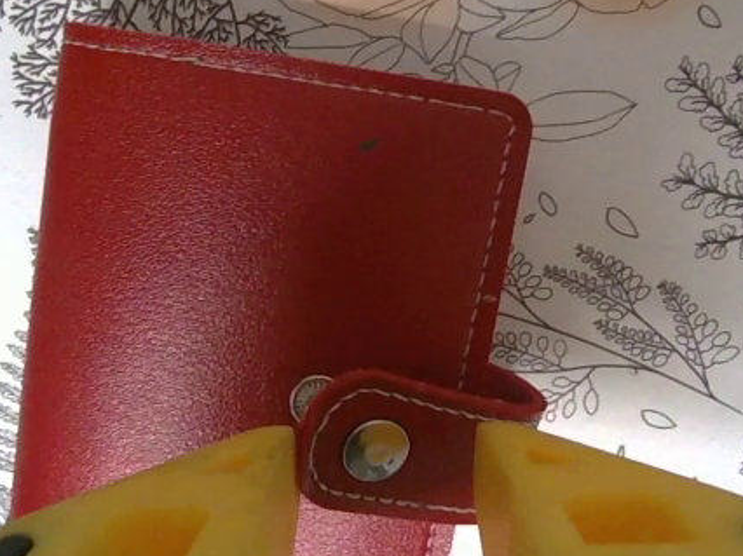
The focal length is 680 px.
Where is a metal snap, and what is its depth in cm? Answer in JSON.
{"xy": [375, 454], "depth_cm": 9.0}
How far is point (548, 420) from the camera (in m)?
0.123
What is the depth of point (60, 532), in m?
0.064
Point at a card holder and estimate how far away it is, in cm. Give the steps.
Location: (274, 230)
Endpoints: (34, 295), (490, 363)
Size in pixels = sqrt((490 - 34)**2 + (363 - 295)**2) = 461 px
True size ~ 7.1 cm
Distance = focal length * true size / size in pixels = 680 * 7.1 / 461 = 10.5 cm
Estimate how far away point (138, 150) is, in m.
0.101
